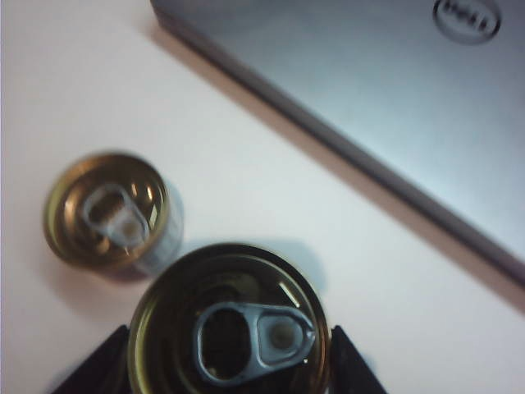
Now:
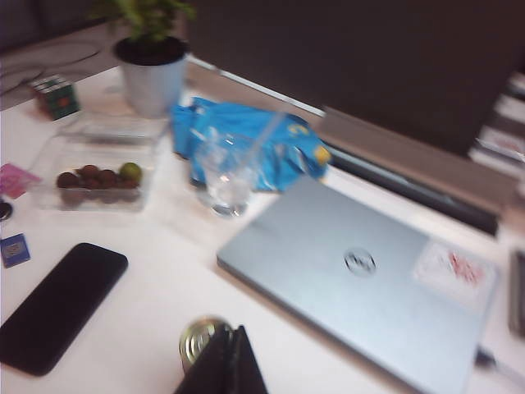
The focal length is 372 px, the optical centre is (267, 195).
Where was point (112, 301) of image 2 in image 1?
out of view
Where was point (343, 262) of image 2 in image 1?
[426, 16]
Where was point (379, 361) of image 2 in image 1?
[495, 223]
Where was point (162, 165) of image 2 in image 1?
out of view
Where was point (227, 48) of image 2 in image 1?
out of view
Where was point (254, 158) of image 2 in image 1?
out of view
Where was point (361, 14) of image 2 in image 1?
out of view
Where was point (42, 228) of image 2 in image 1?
out of view
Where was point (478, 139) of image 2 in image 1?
out of view
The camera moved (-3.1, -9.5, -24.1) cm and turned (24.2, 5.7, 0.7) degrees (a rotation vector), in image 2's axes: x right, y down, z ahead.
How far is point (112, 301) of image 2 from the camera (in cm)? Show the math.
Same point in image 1: out of view, so can't triangulate
Depth ≈ 46.1 cm
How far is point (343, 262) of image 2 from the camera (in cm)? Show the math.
Same point in image 1: (426, 16)
Lens distortion: small
Corrected for the turn = (426, 16) rotated by (-24.2, -5.7, -0.7) degrees = (369, 187)
Parallax in y = 187 - 262 = -75 px
Pixels from centre = 187 - 195 = -8 px
Depth = (focal length · move down - pixels from centre · move ahead) / parallax = (372 · (-9.5) - (-8) · (-24.1)) / (-75) = (-3534 - 192.8) / (-75) = -3726.8 / (-75) = 49.7 cm
